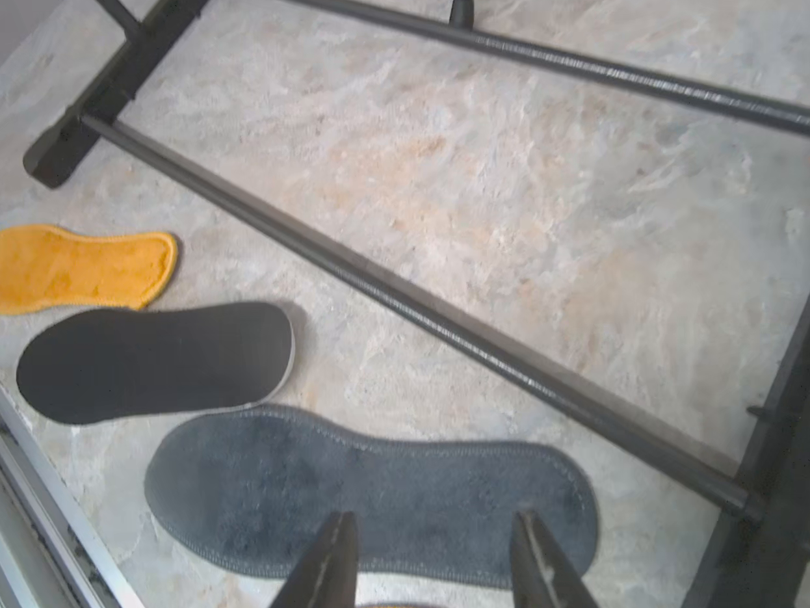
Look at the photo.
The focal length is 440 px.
Q: Please report the distance between the fingertips and the orange-edged insole at pixel <34, 267>. Answer in a sentence.
A: Measured at the fingertips, my distance to the orange-edged insole at pixel <34, 267> is 44.6 cm.
